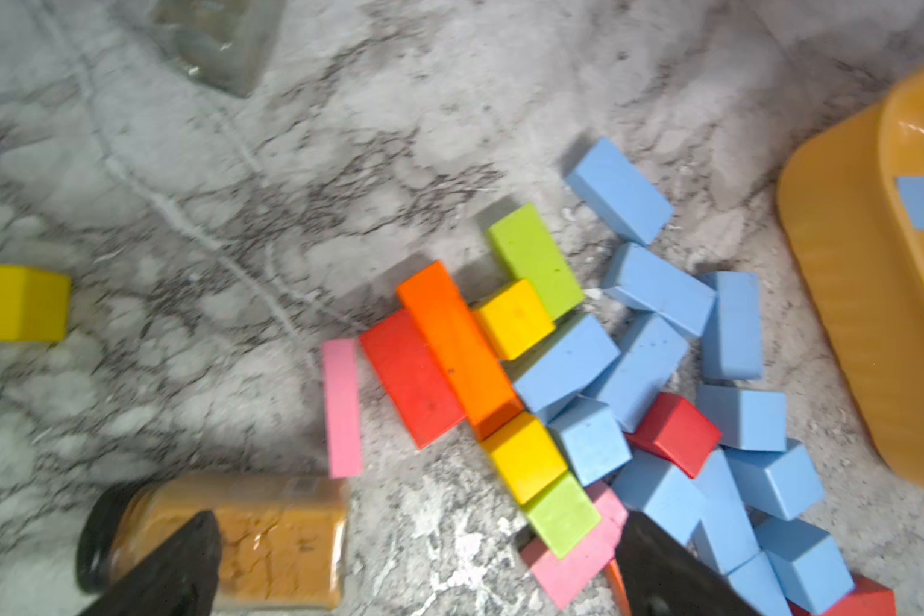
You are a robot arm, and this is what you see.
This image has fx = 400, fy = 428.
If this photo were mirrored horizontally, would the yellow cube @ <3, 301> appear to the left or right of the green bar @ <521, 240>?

right

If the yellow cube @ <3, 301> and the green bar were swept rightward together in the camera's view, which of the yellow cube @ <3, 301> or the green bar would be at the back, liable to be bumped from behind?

the yellow cube

